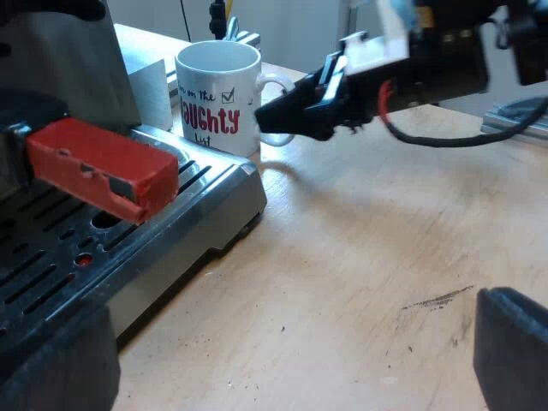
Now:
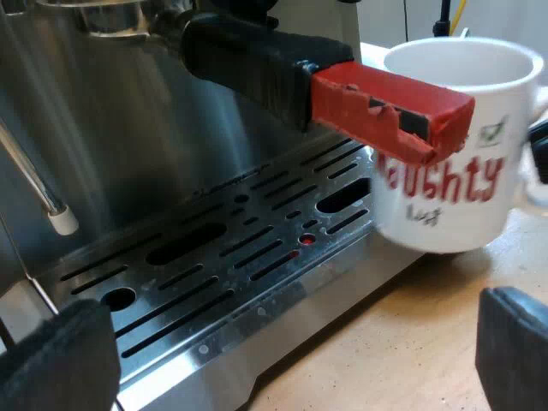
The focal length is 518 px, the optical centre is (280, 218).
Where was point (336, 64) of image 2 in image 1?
[51, 123]
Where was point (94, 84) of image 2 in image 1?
out of view
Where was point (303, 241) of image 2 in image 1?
[79, 261]
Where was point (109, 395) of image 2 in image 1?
on the gripper
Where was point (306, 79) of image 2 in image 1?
[19, 142]
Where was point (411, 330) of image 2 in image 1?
[199, 324]
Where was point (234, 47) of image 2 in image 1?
out of view
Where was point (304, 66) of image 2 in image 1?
[15, 130]
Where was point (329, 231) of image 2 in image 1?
[106, 248]
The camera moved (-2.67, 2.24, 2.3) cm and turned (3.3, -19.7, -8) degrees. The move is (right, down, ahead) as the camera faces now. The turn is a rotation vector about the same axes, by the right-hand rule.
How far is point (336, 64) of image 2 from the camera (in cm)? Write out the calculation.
Same point in image 1: (51, 123)
Lens distortion: small
Corrected for the turn = (51, 123) rotated by (-3.3, 19.7, 8) degrees = (255, 144)
Disparity in x = 255 − 336 = -81 px
Pixels from centre = 255 − 280 = -25 px
Depth = (focal length × move right − pixels from centre × move ahead) ÷ disparity = (518 × (-2.67) − (-25) × 2.3) ÷ (-81) = (-1383.06 − (-57.5)) ÷ (-81) = -1325.56 ÷ (-81) = 16.4 cm
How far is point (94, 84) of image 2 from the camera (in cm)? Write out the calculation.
Same point in image 1: out of view, so can't triangulate
Depth by eye ≈ 29.2 cm
